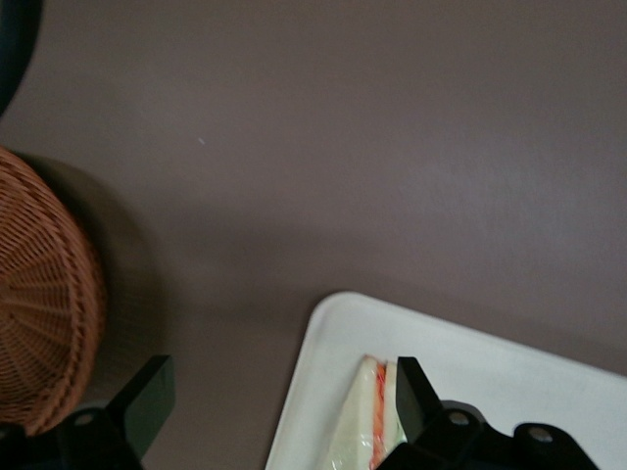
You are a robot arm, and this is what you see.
Kindly provide the distance between the basket at (39, 305) and pixel (543, 375). (Unit: cm)
Write n/a for anything that's not in the picture.
~44.6 cm
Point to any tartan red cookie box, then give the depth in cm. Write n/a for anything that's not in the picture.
n/a
Can you see the tray? Return a boolean.
True
How far away from the viewer does pixel (518, 228) sit in cm?
~30.6 cm
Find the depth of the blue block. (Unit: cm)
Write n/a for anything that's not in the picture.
n/a
At what distance from the camera does the sandwich appear in cm? Write n/a for anything that's not in the picture.
~33.2 cm
